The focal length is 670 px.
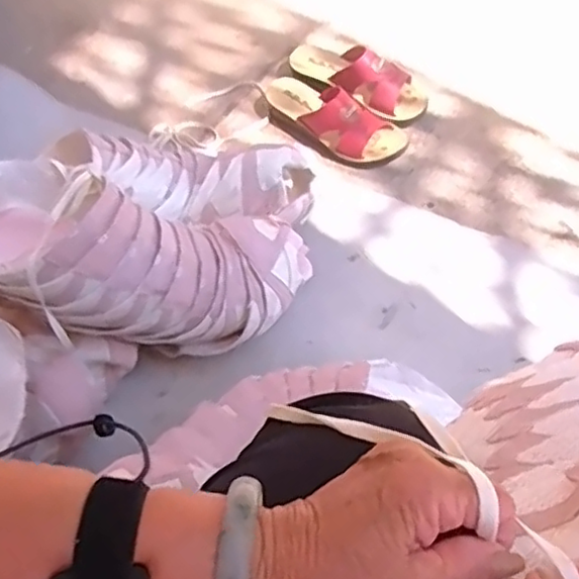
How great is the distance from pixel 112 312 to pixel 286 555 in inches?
19.55

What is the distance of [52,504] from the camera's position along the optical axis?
264mm

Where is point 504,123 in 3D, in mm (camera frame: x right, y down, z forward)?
(326, -251, 1000)

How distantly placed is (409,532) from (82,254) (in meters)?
0.509

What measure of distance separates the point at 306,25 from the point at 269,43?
78mm

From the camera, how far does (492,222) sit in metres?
0.914

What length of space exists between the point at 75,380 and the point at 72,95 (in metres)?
0.540

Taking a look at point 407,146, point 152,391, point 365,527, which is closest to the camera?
point 365,527

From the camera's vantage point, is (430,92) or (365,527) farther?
(430,92)

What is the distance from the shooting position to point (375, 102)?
993 mm

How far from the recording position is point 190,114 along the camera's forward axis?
41.78 inches

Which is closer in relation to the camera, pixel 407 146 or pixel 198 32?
pixel 407 146

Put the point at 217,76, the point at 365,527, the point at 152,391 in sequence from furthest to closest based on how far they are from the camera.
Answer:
the point at 217,76, the point at 152,391, the point at 365,527

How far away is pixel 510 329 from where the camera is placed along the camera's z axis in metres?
0.830

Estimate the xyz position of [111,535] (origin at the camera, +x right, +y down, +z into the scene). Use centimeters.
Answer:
(-6.6, 9.2, 25.1)

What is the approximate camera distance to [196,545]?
252mm

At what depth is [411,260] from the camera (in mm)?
888

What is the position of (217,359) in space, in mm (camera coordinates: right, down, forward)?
(-91, 90, 862)

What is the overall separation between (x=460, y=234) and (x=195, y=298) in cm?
38.2

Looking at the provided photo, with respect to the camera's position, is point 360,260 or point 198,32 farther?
point 198,32

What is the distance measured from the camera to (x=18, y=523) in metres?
0.258

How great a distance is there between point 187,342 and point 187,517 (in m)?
0.529

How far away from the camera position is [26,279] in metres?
0.679
